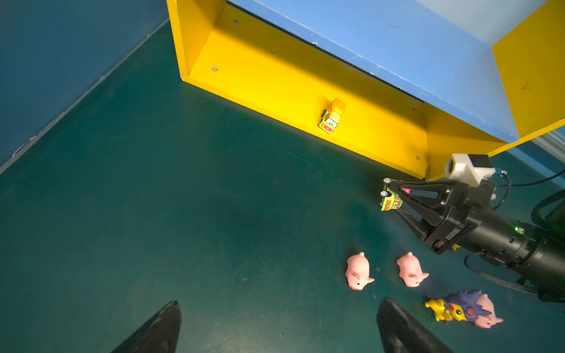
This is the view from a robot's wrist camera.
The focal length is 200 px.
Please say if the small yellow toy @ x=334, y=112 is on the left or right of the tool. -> right
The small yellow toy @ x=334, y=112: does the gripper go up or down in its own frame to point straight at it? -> up
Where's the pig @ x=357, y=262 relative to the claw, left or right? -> right
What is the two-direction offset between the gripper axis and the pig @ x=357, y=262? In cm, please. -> right 11.3 / down 12.4
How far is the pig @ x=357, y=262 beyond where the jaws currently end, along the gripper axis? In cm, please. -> 14.7
